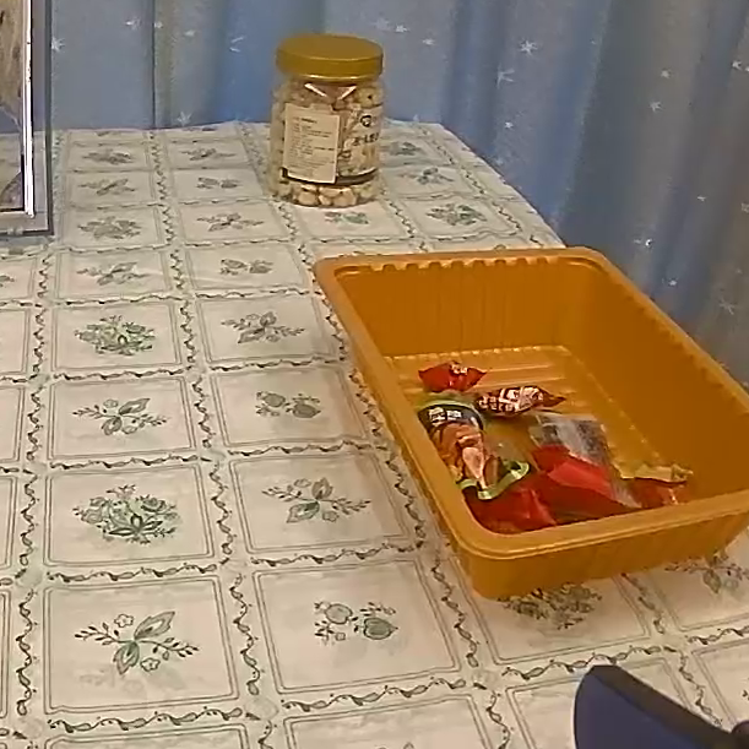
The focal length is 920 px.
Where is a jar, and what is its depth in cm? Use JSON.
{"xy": [324, 147], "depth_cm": 75.1}
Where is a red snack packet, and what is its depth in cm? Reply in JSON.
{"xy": [446, 380], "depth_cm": 55.7}
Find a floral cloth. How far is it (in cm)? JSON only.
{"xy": [99, 468], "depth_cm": 49.7}
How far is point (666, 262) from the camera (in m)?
1.260
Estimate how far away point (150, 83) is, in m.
0.932
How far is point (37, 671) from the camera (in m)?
0.385
